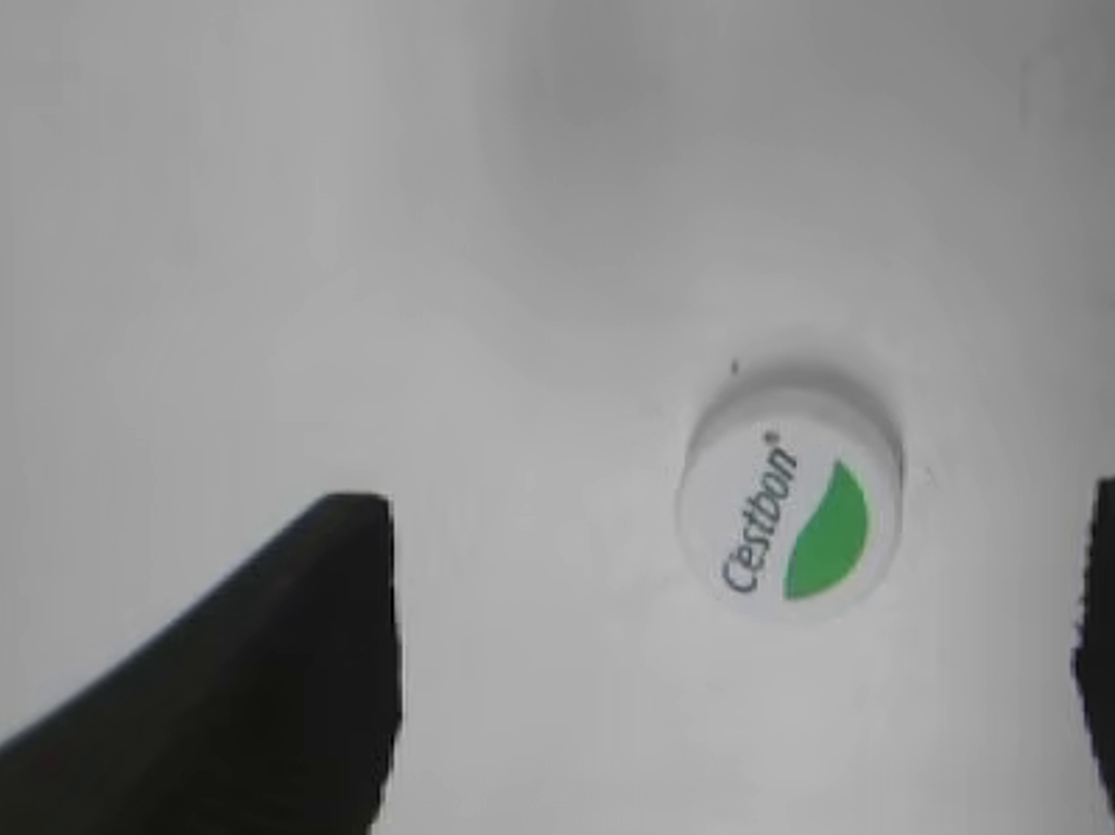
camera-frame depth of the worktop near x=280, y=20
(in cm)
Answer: Approx. 18.7 cm
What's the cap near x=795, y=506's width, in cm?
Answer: Approx. 3.0 cm
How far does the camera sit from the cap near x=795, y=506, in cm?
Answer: Approx. 18.6 cm
